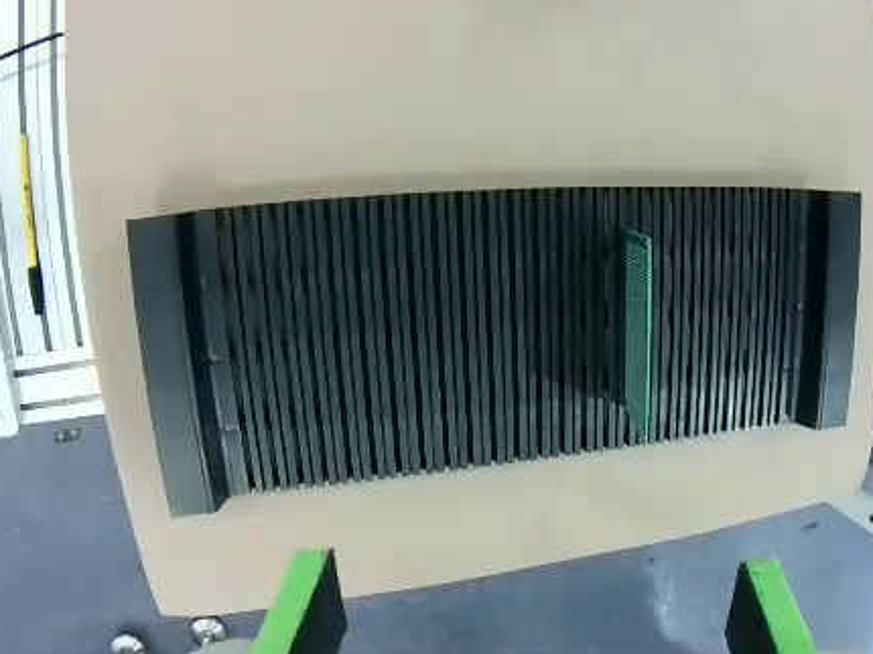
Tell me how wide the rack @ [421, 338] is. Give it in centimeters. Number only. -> 17.5
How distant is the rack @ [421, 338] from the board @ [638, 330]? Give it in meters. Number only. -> 0.133
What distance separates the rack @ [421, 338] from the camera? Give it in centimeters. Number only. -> 44.1
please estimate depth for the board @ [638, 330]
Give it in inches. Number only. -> 17.4
